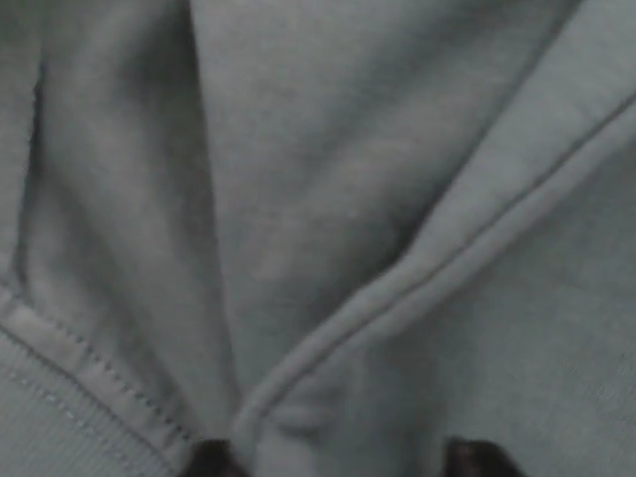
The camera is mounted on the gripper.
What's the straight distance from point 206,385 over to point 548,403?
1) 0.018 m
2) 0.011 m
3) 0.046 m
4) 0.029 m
3
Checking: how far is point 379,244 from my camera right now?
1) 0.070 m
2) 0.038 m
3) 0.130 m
3
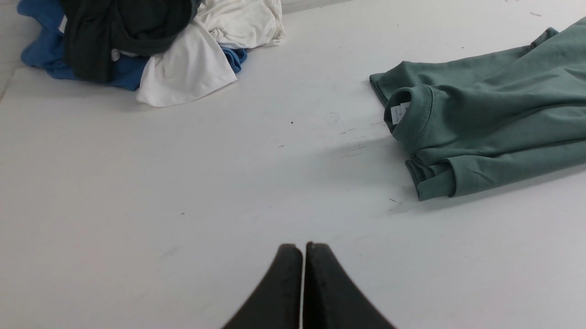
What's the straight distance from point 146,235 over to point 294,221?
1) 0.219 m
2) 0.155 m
2
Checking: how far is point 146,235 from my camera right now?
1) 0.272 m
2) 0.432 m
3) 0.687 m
2
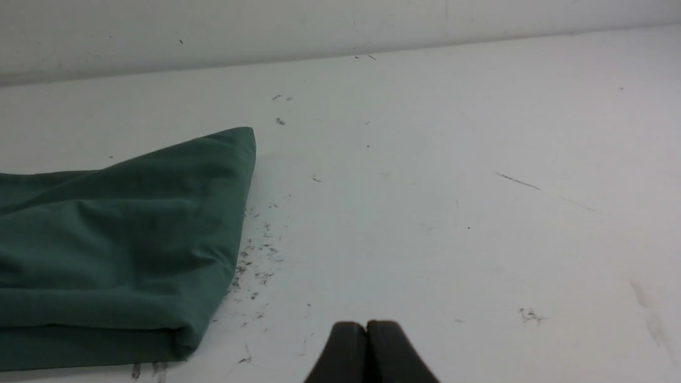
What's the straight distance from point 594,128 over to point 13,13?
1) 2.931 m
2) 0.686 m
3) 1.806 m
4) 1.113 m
2
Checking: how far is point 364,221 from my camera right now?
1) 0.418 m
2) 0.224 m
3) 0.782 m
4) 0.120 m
1
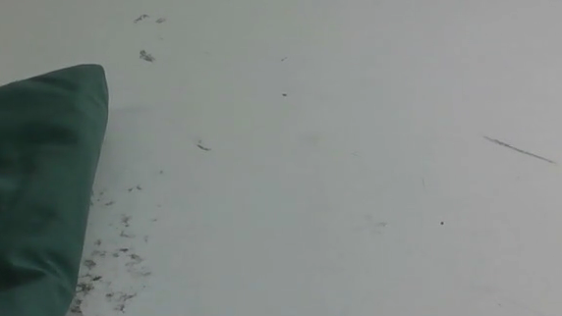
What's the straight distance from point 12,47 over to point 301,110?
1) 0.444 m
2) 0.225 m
2
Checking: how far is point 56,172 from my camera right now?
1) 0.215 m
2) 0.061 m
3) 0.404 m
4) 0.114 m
3
